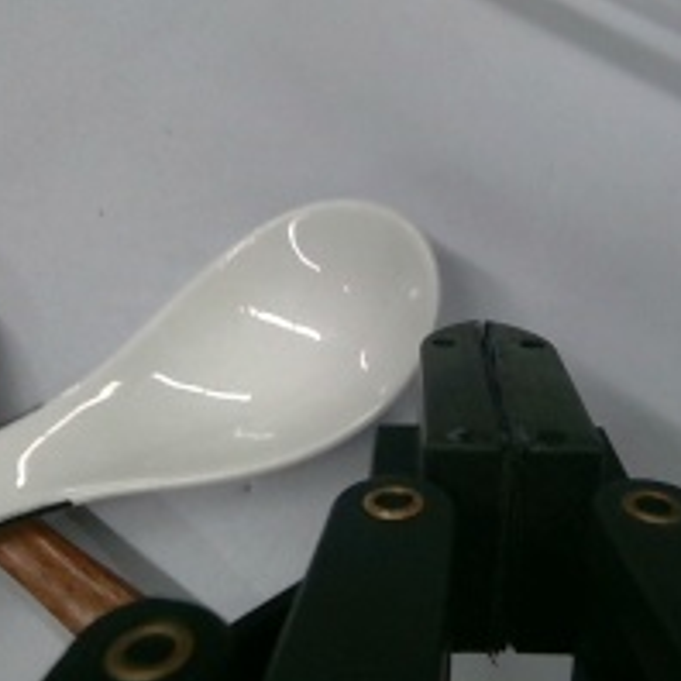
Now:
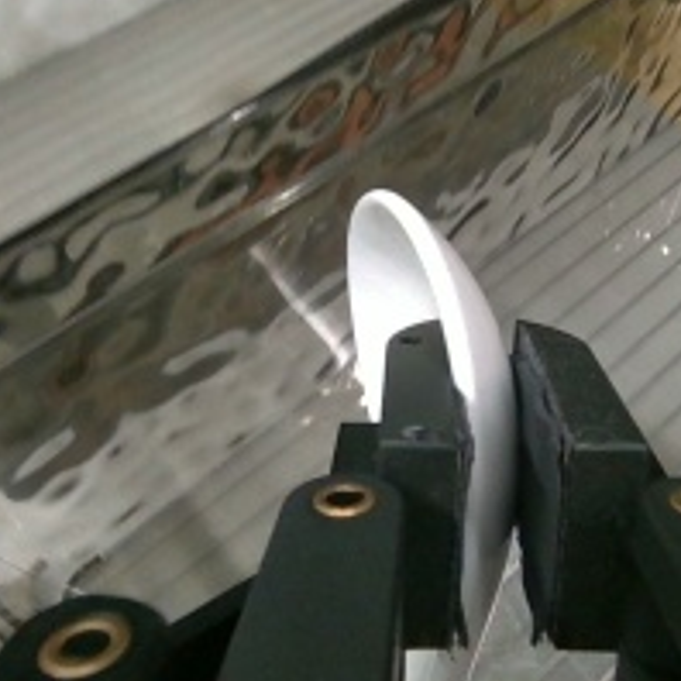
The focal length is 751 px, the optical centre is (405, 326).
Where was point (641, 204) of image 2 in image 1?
out of view
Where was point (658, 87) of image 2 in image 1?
out of view
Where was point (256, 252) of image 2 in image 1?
out of view
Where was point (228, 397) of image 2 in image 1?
out of view
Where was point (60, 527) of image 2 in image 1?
out of view
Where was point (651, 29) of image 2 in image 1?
out of view
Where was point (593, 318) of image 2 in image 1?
out of view
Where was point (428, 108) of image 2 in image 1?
out of view
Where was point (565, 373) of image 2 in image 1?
on the gripper
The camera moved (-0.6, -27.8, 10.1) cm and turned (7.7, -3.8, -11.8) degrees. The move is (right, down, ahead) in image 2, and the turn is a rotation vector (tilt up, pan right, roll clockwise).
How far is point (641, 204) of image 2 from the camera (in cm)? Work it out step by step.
Match in image 1: out of view, so can't triangulate
Depth by eye ≈ 23.5 cm
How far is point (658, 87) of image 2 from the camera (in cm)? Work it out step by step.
Match in image 1: out of view, so can't triangulate
Depth by eye ≈ 23.0 cm
